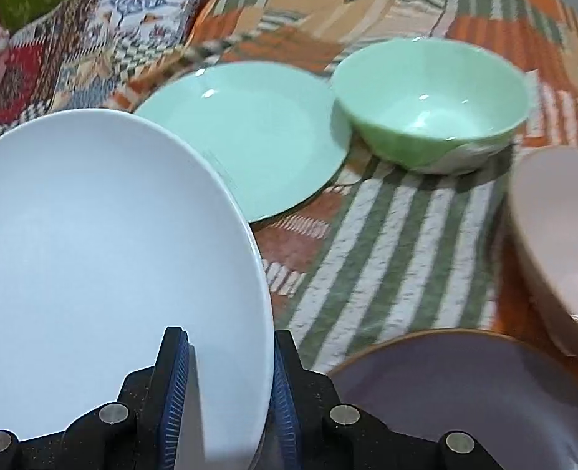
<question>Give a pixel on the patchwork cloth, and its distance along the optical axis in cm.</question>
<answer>(378,228), 22.2 cm</answer>
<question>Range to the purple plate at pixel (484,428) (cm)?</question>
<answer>about 14.6 cm</answer>
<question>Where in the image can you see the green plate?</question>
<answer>(253,135)</answer>
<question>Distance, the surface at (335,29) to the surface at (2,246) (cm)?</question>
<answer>about 42.2 cm</answer>
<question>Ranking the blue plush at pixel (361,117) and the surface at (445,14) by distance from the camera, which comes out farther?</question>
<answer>not visible</answer>
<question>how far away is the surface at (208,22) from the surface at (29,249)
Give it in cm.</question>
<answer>about 49.8 cm</answer>
